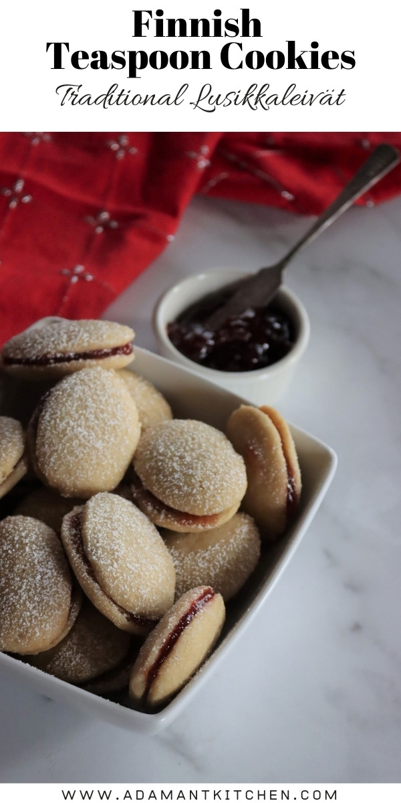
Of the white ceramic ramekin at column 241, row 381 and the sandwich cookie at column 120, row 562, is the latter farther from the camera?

No.

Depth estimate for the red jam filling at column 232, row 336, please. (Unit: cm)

The depth is 50.7 cm.

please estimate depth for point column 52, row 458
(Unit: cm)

It's roughly 40.7 cm from the lens.

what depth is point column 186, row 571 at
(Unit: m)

0.402 m or so.

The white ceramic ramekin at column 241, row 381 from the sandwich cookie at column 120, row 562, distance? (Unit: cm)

Just about 13.3 cm.

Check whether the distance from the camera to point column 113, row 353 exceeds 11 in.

Yes.

